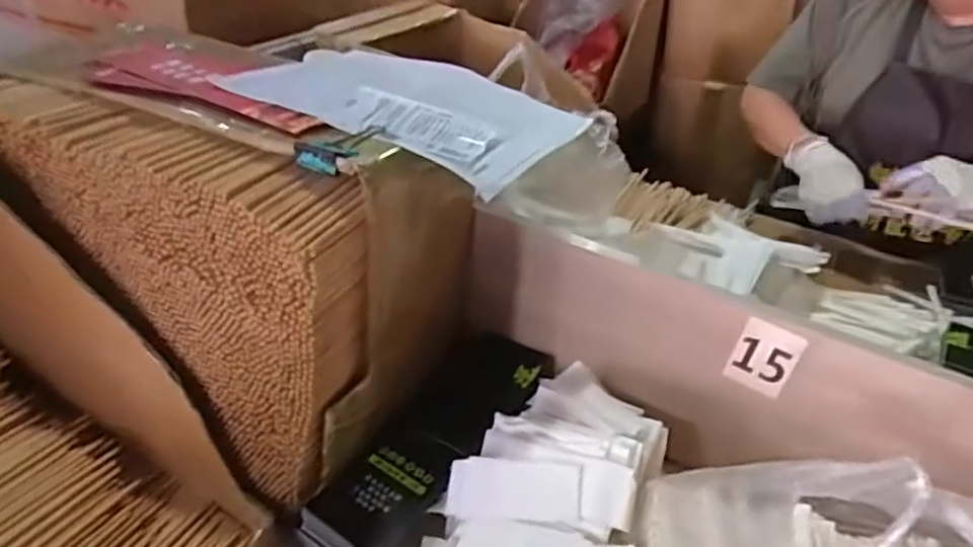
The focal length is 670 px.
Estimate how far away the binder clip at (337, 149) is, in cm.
51.2
